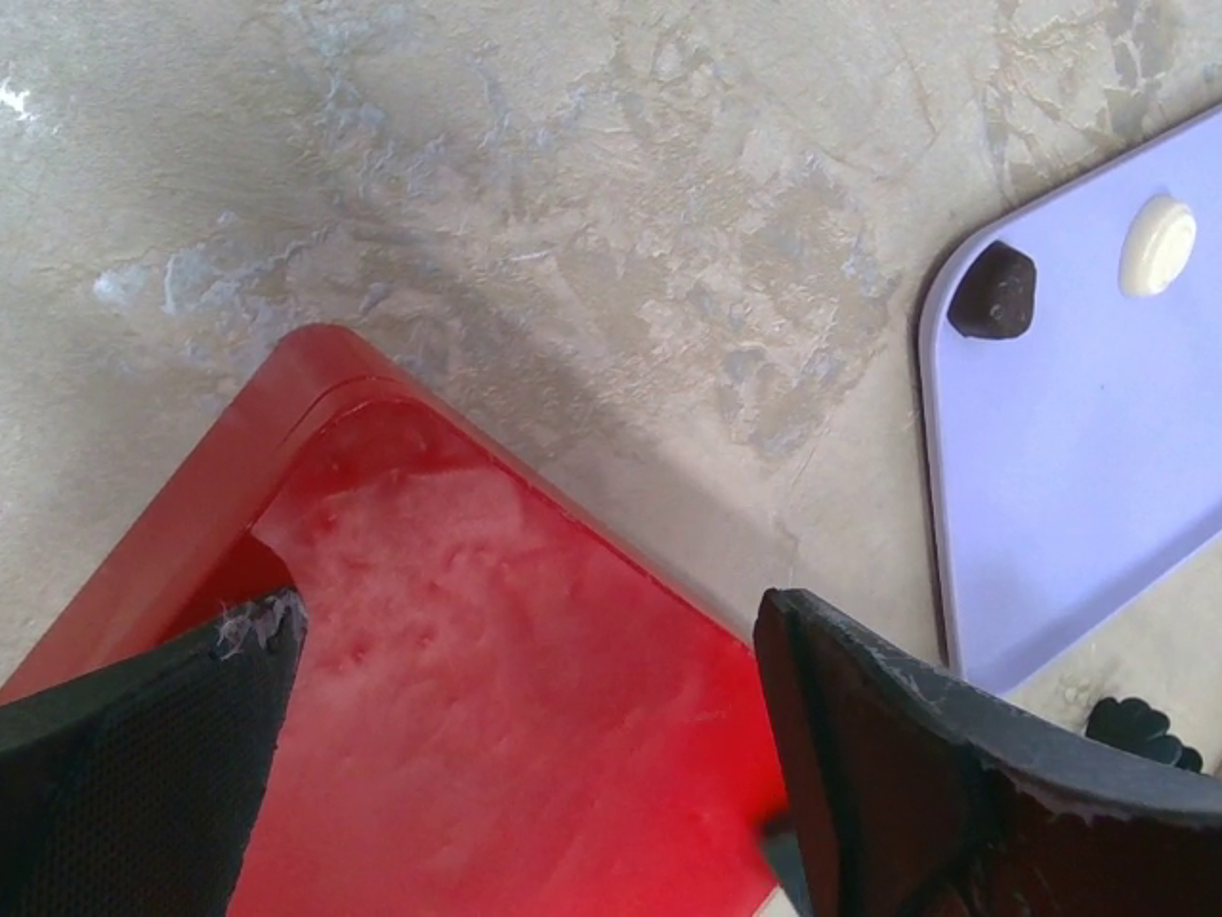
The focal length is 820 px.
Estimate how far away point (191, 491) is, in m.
0.169
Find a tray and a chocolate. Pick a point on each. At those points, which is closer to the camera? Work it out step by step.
Tray: pixel (1108, 447), depth ≈ 36.4 cm
Chocolate: pixel (990, 310), depth ≈ 28.1 cm
Compare the depths: 28.1 < 36.4
Closer: chocolate
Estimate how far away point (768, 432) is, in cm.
27.4
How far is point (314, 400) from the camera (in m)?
0.145
